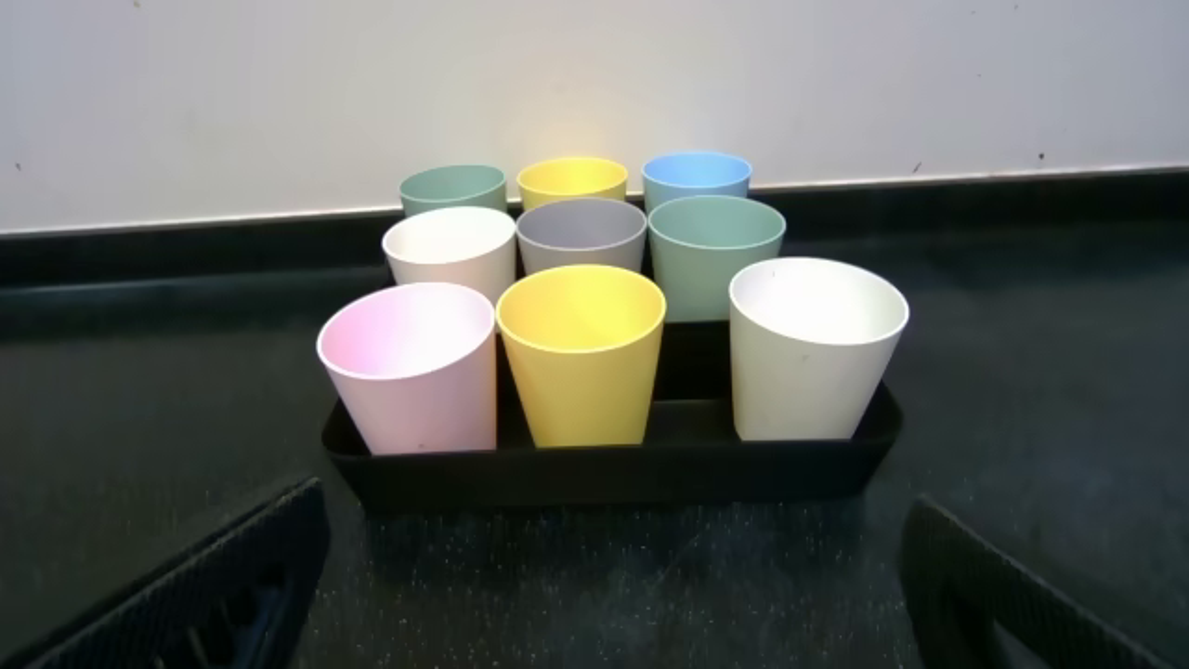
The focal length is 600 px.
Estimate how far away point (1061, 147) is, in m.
0.52
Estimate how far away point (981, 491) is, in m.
0.29
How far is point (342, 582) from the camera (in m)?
0.26
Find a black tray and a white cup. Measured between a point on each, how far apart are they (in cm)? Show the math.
Black tray: pixel (614, 472), depth: about 27.5 cm
White cup: pixel (814, 348), depth: about 24.4 cm
Gap in the image plane: about 9.8 cm
Depth gap = 27.5 - 24.4 = 3.1 cm
Total distance = sqrt(gap in the image plane^2 + depth gap^2) = sqrt(9.8^2 + 3.1^2) = 10.3 cm
